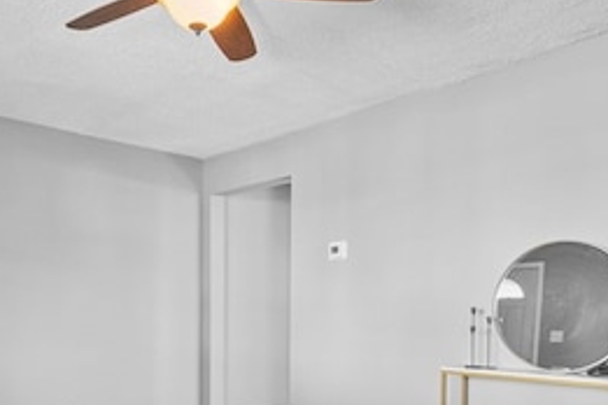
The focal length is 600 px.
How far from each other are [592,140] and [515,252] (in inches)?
25.6

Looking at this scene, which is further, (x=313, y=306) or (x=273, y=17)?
(x=313, y=306)

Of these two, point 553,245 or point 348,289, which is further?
point 348,289

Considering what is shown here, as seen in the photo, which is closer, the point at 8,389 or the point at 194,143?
the point at 8,389

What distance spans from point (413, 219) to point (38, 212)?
266 centimetres

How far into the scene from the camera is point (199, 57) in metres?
3.41

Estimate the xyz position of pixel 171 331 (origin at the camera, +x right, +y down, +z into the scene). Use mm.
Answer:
(-1155, 1121, 4938)

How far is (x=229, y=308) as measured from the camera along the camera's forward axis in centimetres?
546

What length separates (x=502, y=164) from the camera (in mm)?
3601

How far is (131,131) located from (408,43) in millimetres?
2232

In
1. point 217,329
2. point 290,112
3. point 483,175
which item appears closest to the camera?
point 483,175

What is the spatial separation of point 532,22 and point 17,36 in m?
2.48

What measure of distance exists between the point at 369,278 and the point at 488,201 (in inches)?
36.2

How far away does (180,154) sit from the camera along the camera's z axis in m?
5.27

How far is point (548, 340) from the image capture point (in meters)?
3.24

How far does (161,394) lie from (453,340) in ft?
8.22

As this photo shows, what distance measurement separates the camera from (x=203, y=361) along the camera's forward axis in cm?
510

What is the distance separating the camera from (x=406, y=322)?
386 centimetres

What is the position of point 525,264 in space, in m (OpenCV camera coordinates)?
(1.17, 0.37, 3.40)

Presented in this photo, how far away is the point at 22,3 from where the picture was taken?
2711mm

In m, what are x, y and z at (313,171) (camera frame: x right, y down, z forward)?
(0.04, -0.20, 4.57)

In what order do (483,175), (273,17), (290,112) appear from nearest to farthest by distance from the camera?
(273,17) < (483,175) < (290,112)

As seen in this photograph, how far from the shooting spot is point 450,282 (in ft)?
12.1
